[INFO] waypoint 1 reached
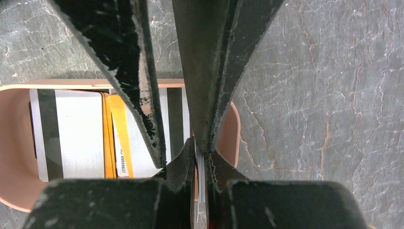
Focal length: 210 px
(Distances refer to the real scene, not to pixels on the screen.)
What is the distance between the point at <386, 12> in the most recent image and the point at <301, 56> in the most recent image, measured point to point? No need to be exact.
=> 9 cm
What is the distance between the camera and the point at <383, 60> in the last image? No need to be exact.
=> 22 cm
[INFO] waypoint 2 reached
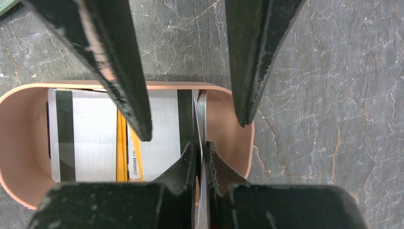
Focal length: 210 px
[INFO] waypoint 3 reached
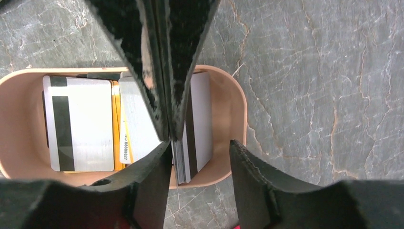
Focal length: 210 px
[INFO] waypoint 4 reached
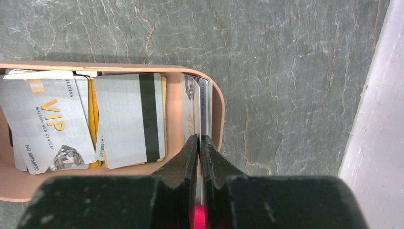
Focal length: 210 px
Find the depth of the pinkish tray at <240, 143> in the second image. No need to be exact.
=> 18 cm
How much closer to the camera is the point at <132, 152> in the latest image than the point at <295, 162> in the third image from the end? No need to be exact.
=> 4 cm
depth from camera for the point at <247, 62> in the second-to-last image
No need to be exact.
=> 20 cm
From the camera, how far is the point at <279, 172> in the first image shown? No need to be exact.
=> 24 cm
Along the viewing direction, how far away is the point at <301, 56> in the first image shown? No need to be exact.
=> 20 cm
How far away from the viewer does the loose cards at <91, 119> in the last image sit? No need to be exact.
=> 18 cm
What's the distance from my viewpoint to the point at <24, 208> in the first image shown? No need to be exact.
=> 16 cm
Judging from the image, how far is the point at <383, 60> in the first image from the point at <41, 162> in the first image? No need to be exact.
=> 35 cm
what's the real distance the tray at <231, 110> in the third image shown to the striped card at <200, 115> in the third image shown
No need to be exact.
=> 3 cm
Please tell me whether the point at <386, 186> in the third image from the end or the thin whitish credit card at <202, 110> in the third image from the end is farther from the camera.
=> the point at <386, 186> in the third image from the end
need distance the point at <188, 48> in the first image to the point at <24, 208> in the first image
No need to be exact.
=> 18 cm
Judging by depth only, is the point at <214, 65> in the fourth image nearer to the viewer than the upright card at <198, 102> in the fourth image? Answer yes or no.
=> no
